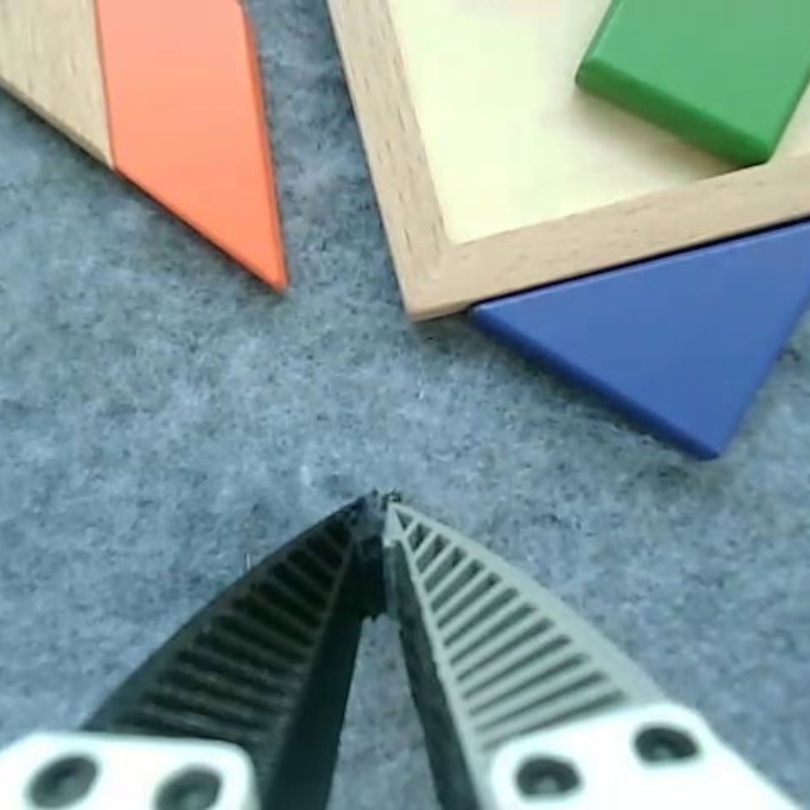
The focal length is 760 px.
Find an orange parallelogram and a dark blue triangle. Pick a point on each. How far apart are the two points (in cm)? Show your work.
Orange parallelogram: pixel (191, 144), depth ≈ 12.8 cm
Dark blue triangle: pixel (679, 336), depth ≈ 12.3 cm
Gap in the image plane ≈ 8.6 cm
Depth gap = 12.8 - 12.3 = 0.5 cm
Total distance = √(gap in the image plane² + depth gap²) = √(8.6² + 0.5²) = 8.6 cm
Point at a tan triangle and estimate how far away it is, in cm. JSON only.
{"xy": [37, 46], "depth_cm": 12.9}
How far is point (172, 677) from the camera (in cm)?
8.8
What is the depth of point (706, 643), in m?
0.129
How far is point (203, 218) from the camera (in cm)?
12.7
